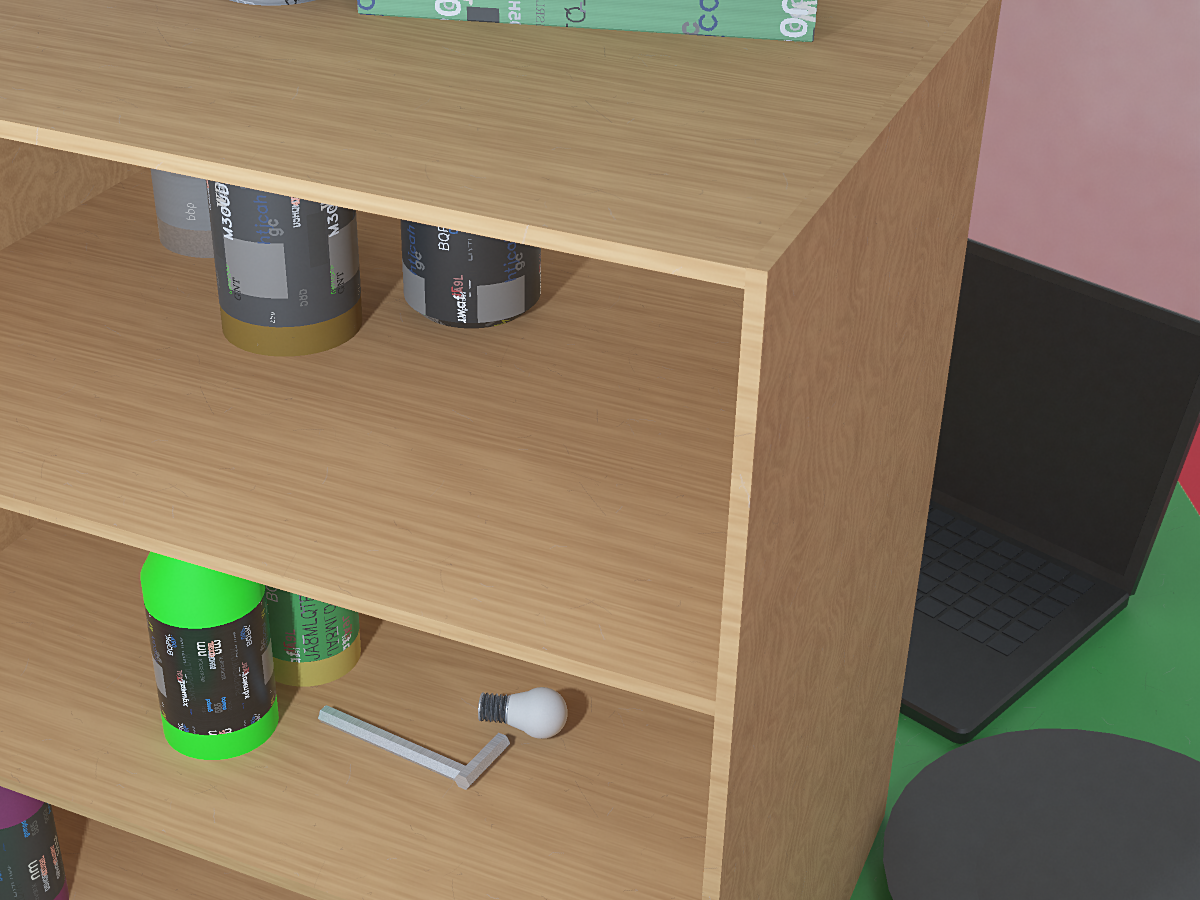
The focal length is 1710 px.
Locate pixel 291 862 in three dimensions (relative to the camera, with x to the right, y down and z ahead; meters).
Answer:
(-0.131, 0.176, 0.727)

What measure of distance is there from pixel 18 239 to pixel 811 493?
0.473 m

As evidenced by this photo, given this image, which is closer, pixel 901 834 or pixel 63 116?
pixel 63 116

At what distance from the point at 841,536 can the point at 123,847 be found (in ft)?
1.611

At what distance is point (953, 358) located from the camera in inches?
48.88

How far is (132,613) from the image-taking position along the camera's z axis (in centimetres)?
87.2

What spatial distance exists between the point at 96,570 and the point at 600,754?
0.985ft

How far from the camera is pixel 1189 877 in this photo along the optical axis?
95.2 cm

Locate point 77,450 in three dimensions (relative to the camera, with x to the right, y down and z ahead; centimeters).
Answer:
(-21.5, 0.0, 70.2)

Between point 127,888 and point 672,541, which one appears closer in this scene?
point 672,541

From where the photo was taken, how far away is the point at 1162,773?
1.010m

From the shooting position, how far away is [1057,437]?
3.915 ft

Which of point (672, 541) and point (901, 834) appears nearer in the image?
point (672, 541)

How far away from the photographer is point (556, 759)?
2.575 feet

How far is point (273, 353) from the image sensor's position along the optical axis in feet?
2.536

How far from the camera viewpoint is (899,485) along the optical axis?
2.563 feet

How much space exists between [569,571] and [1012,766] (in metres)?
0.479
